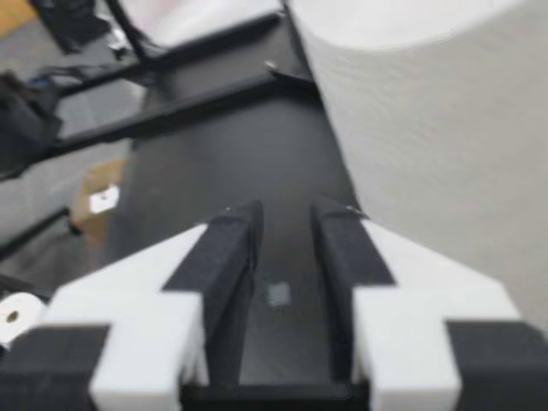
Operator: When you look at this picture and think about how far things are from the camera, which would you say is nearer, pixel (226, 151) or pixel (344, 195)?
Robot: pixel (344, 195)
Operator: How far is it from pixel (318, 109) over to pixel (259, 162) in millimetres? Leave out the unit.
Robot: 109
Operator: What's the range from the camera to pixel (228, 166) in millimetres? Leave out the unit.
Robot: 670
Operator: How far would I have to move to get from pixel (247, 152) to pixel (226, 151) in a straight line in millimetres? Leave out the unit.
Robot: 34
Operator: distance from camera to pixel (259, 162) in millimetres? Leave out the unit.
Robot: 655
